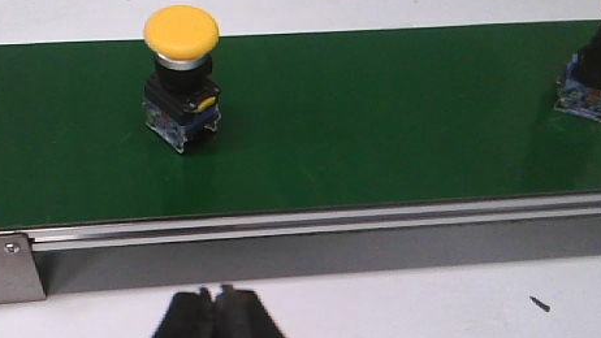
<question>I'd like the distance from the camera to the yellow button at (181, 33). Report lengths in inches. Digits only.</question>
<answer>12.5</answer>
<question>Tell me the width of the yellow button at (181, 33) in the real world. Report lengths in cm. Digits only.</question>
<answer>3.6</answer>
